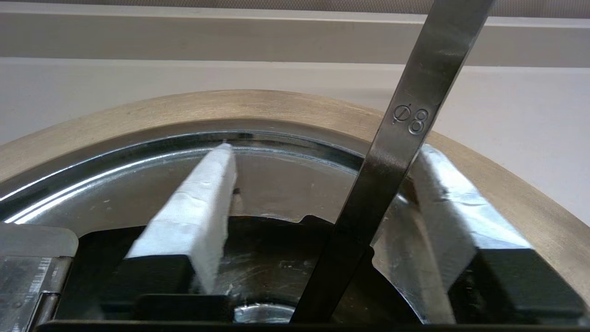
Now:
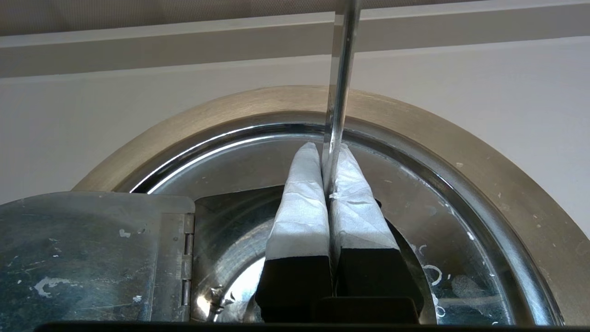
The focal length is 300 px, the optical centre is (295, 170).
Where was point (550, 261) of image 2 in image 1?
out of view
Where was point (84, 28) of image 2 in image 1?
out of view
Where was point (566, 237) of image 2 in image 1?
out of view
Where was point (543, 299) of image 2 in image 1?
out of view
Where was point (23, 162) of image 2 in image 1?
out of view
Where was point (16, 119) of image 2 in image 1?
out of view
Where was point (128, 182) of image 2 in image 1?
out of view
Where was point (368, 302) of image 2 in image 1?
on the gripper
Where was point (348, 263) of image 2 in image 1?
on the gripper
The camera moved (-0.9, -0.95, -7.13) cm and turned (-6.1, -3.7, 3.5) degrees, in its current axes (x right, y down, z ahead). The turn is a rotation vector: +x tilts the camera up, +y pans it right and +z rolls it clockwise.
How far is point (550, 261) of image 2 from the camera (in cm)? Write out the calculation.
In image 1: out of view, so can't triangulate
Depth ≈ 14.5 cm
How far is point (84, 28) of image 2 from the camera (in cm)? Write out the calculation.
In image 1: out of view, so can't triangulate
Depth ≈ 24.7 cm
